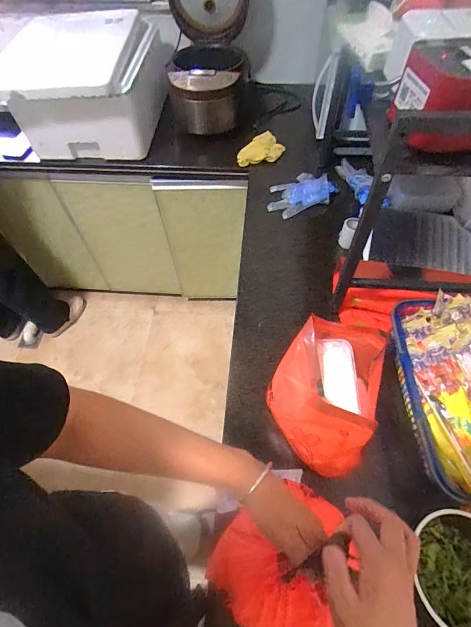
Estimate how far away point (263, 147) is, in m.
1.03
